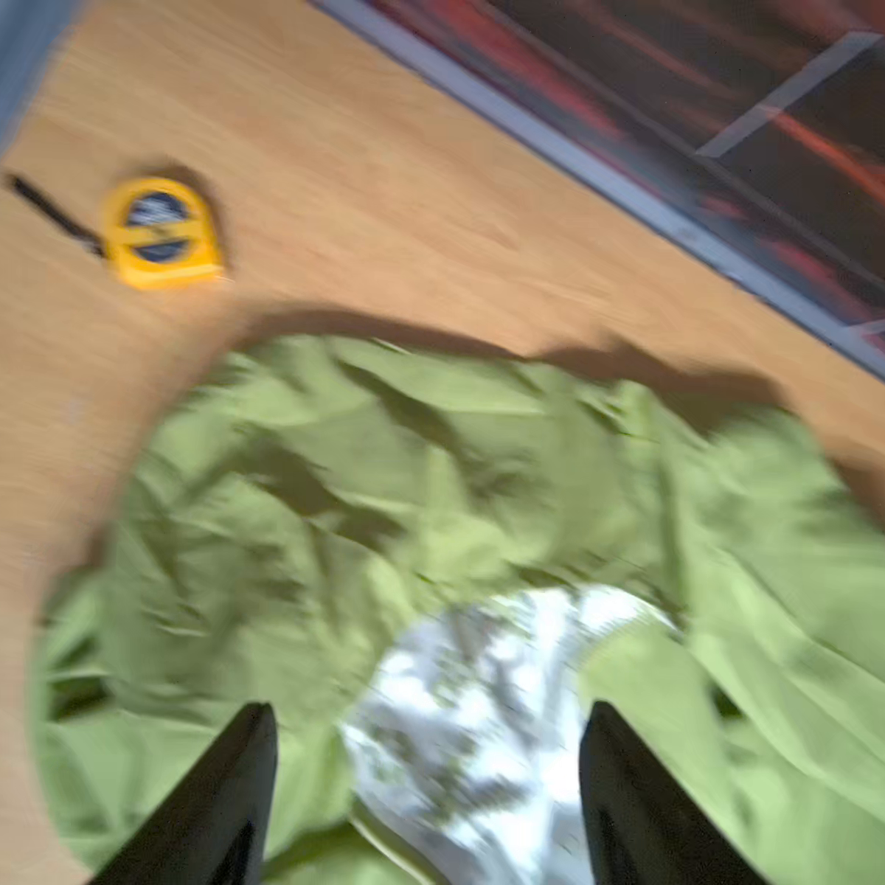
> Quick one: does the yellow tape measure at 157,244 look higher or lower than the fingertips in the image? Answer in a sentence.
In the image, the yellow tape measure at 157,244 appears higher than the fingertips.
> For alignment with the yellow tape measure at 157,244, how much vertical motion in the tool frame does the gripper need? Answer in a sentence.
The up/down offset of the yellow tape measure at 157,244 from the tool axis, in the tool frame, is 58 millimetres up.
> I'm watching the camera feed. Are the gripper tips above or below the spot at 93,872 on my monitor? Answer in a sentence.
In the photo, the gripper tips are above the spot at 93,872.
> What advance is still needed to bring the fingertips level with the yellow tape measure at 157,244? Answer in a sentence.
The remaining forward travel before the fingers are even with the yellow tape measure at 157,244 is 257 millimetres.
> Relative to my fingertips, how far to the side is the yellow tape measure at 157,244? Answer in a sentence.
Compared with the fingertips, the yellow tape measure at 157,244 sits off to the side by 154 millimetres left.
